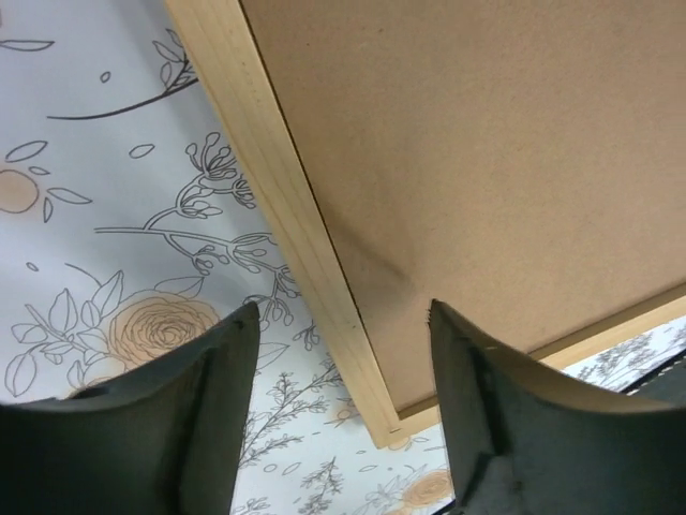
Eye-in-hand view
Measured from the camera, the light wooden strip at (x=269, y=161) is 11.7 centimetres away.
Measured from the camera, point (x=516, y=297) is 17.7 centimetres away.
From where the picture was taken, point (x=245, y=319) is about 12.7 centimetres away.
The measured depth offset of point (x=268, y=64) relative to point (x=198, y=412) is 2.1 centimetres.
